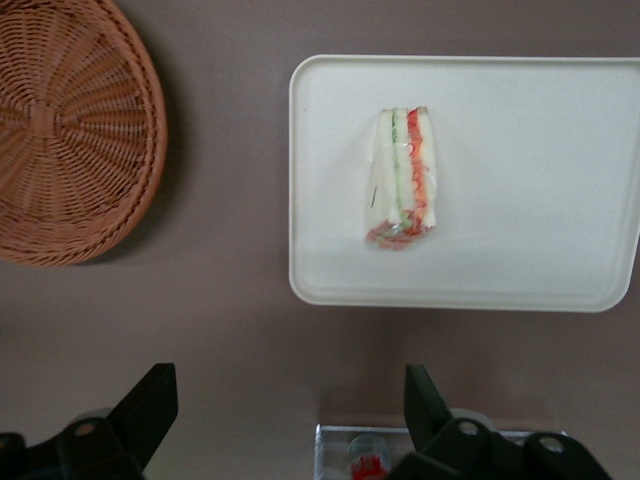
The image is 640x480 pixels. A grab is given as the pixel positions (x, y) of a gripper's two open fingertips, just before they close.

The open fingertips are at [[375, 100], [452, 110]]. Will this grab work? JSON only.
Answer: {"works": false, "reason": "slips"}

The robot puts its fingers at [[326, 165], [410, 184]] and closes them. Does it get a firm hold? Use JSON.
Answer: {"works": false, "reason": "finger_hits_object"}

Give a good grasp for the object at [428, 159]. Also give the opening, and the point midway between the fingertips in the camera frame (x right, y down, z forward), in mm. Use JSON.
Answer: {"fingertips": [[363, 186], [454, 191]], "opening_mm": 82, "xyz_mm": [78, -50, 350]}

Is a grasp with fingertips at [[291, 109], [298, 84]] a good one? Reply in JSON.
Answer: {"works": false, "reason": "too_narrow"}

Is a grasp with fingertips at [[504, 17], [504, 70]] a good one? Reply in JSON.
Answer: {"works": false, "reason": "off_balance"}

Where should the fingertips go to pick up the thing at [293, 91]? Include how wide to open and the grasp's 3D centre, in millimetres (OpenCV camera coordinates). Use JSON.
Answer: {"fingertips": [[349, 34], [362, 83]], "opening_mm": 48, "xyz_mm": [34, -190, 394]}

